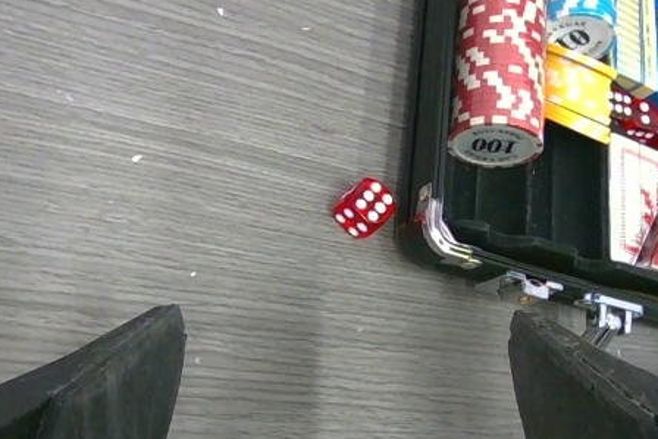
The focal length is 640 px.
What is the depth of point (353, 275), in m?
0.254
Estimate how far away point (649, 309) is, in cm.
27.8
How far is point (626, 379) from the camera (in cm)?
9.8
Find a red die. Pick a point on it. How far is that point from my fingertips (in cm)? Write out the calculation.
Where the fingertips would meet: at (341, 328), depth ≈ 14.9 cm
Red die: at (366, 204), depth ≈ 24.4 cm
Forward = object depth - fingertip depth = 24.4 - 14.9 = 9.5 cm
Right of the fingertips ≈ 0.7 cm
Down from the fingertips ≈ -3.6 cm
Distance = √(forward² + right² + down²) = √(9.5² + 0.7² + (-3.6)²) = 10.2 cm
